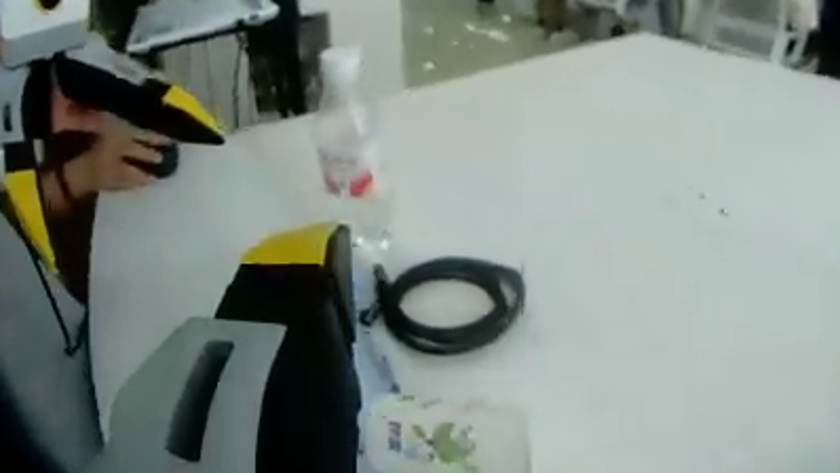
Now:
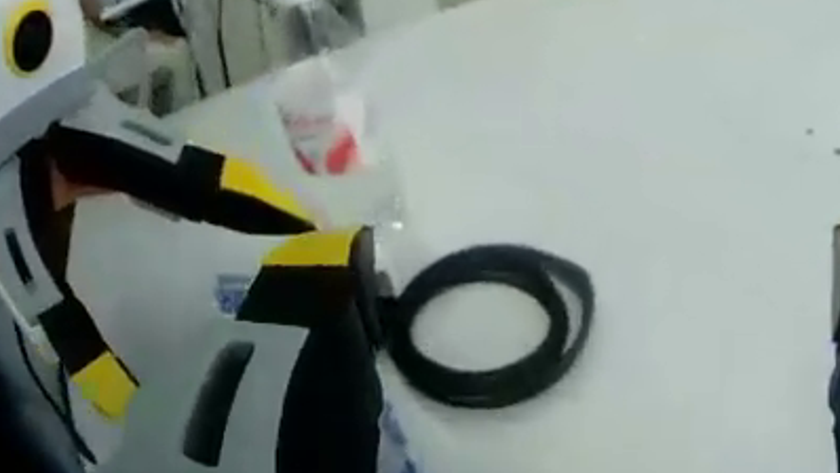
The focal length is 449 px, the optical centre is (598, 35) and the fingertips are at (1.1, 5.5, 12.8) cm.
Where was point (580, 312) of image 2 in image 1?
[514, 303]
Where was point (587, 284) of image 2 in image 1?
[521, 283]
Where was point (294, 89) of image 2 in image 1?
[331, 136]
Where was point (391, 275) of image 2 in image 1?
[386, 269]
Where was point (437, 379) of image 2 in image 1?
[414, 331]
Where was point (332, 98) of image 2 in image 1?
[358, 147]
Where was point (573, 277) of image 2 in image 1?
[513, 281]
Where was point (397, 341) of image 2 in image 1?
[389, 307]
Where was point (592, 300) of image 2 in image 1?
[523, 294]
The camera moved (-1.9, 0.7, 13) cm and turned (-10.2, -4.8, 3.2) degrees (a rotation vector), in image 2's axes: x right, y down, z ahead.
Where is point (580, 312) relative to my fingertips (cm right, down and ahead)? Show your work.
Match in image 1: (514, 303)
Lens distortion: too large to triangulate
Estimated depth ≈ 20.1 cm
Right of the camera ≈ -1.0 cm
Down from the camera ≈ 14.4 cm
From the fingertips = (right, down, depth) - fingertips = (-1.0, 14.4, 20.1) - (1.1, 5.5, 12.8) = (-2.1, 8.9, 7.3) cm
Between the fingers? no
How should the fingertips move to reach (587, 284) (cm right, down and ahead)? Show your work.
Match in image 1: (521, 283)
Lens distortion: too large to triangulate
Estimated depth ≈ 20.9 cm
Right of the camera ≈ -0.6 cm
Down from the camera ≈ 13.0 cm
From the fingertips = (right, down, depth) - fingertips = (-0.6, 13.0, 20.9) - (1.1, 5.5, 12.8) = (-1.7, 7.5, 8.1) cm
Between the fingers? no
